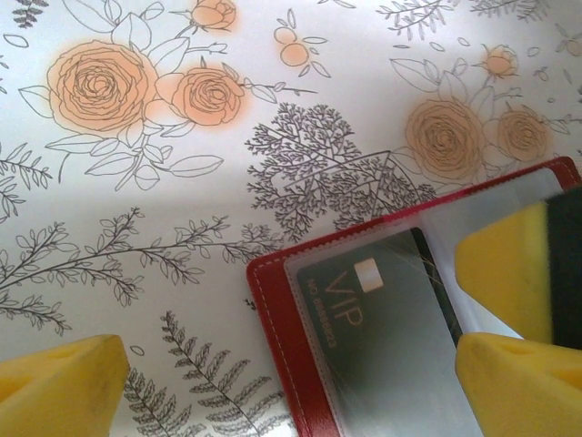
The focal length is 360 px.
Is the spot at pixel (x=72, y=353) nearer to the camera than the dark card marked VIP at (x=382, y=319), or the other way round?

The spot at pixel (x=72, y=353) is the nearer one.

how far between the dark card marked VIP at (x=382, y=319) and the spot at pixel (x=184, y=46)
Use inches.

It's about 5.4in.

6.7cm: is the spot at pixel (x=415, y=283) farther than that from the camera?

yes

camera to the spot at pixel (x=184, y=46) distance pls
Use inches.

Approximately 5.8in.

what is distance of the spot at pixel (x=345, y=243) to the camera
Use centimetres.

Maybe 13.8cm.

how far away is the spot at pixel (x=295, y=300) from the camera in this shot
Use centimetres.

13.0cm, roughly.

